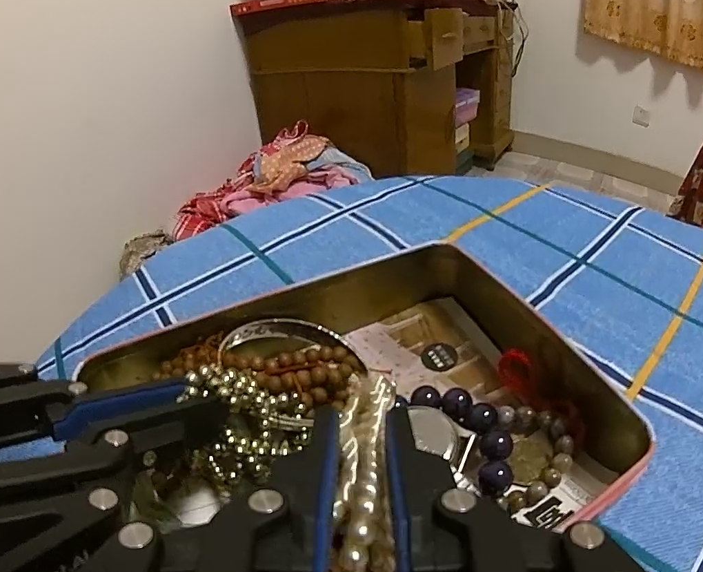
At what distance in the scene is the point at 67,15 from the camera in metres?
0.69

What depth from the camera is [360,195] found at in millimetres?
346

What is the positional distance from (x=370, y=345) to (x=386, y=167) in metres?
1.06

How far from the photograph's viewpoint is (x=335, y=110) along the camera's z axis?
46.24 inches

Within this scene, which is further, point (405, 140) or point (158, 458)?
point (405, 140)

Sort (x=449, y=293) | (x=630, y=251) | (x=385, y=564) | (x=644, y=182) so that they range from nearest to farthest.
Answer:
(x=385, y=564) < (x=449, y=293) < (x=630, y=251) < (x=644, y=182)

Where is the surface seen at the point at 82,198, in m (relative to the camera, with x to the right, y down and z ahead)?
(-0.695, -0.236, 0.920)

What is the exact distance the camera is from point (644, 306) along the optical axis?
0.22m

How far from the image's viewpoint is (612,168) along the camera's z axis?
1776mm

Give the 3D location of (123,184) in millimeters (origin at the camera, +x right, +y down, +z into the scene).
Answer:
(-622, -287, 1018)

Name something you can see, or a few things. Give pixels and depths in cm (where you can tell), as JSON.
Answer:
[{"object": "brown wooden bead string", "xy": [299, 360]}, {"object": "red cord", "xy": [519, 365]}, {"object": "pearl necklace", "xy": [361, 532]}, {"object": "silver-gold bead chain", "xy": [230, 429]}, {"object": "dark purple bead bracelet", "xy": [478, 429]}, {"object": "wooden desk", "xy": [368, 70], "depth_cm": 103.7}]

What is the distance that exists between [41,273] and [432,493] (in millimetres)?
1135

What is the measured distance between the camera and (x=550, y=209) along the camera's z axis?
0.31 m

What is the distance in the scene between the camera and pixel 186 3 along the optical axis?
0.95 m

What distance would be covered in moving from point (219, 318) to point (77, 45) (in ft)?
3.37

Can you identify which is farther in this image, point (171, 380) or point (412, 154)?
point (412, 154)

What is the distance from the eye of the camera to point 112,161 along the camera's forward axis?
37.82 inches

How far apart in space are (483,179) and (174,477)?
32.8 cm
